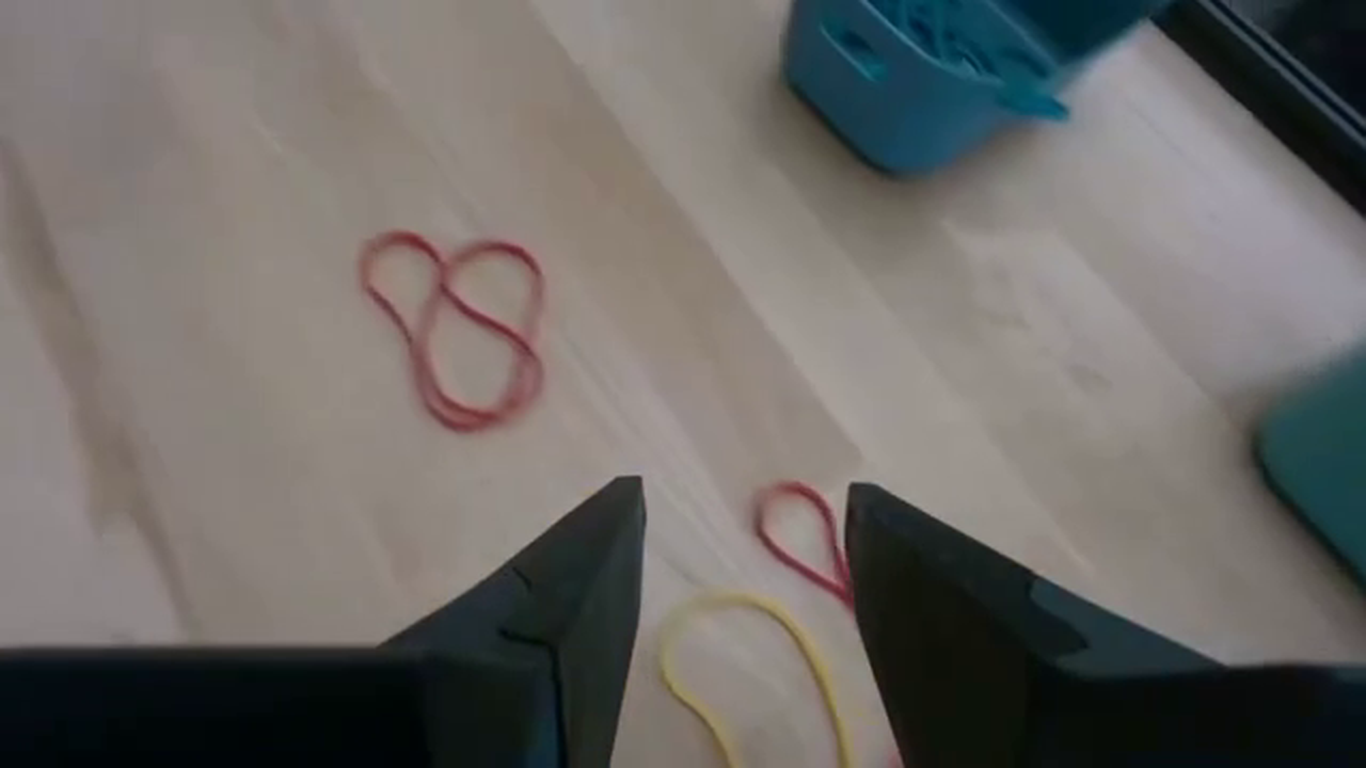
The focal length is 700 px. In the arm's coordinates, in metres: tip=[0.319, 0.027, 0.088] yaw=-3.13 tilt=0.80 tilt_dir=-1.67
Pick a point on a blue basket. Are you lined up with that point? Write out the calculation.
Blue basket: at (923, 73)
Spot straight below the gripper: (687, 596)
Offset right in the picture ≈ 0.074 m
Offset up in the picture ≈ 0.165 m
Picture right, in the arm's axes = (cos(yaw), sin(yaw)) = (cos(-3.13), sin(-3.13)) = (-1.000, -0.012)
Picture up, in the arm's axes = (-sin(yaw), cos(yaw)) = (0.012, -1.000)
Move = offset right * picture right + offset up * picture up = 0.074 * (-1.000, -0.012) + 0.165 * (0.012, -1.000) = (-0.072, -0.166) m
Goal = tip + move = (0.319, 0.027) + (-0.072, -0.166) = (0.247, -0.139) m
Distance to move = sqrt((-0.072)^2 + (-0.166)^2) = 0.181 m
Lined up (within 0.02 m)? 0.181 >= 0.02, so no
